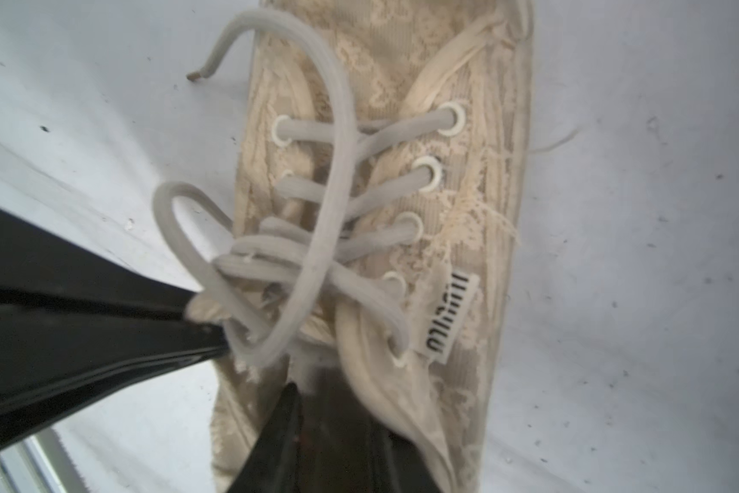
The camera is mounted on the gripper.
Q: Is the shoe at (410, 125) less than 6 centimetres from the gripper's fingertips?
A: No.
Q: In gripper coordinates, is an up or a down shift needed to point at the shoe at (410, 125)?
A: Up.
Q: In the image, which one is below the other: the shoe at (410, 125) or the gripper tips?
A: The gripper tips.
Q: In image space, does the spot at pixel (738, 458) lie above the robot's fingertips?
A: No.
